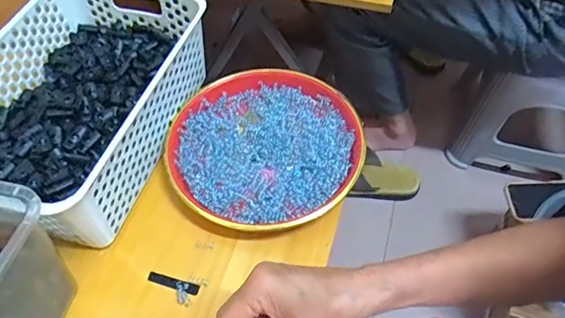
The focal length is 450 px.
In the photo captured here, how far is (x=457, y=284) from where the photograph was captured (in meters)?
0.344

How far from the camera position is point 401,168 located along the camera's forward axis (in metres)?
1.089

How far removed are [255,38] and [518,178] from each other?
700mm

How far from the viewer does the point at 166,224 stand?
1.593 feet

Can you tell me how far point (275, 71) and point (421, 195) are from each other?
0.623 metres

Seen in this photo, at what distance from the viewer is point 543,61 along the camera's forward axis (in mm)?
772

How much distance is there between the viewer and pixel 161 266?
0.459 metres

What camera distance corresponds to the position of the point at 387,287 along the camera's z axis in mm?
322

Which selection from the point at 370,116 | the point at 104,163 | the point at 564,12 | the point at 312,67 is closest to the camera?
the point at 104,163

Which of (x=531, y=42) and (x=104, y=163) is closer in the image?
(x=104, y=163)

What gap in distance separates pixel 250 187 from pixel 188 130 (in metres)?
0.108

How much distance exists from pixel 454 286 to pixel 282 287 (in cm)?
13.3

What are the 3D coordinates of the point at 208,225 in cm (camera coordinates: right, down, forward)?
(-7.9, 7.1, 48.1)

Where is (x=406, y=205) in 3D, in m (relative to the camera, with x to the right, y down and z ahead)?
(0.291, 0.109, 1.068)

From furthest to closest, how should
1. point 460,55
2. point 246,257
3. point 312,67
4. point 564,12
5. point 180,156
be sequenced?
point 312,67, point 460,55, point 564,12, point 180,156, point 246,257

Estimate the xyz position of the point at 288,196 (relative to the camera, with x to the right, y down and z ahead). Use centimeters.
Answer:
(0.6, 4.0, 48.5)

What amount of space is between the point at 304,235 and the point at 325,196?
0.157ft

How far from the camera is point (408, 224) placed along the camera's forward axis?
1077mm

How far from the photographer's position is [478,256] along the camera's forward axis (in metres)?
0.348

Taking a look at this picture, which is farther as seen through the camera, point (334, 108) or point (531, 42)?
point (531, 42)

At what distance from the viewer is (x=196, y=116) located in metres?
0.548

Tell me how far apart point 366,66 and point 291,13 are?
0.374m

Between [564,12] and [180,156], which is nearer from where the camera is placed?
[180,156]
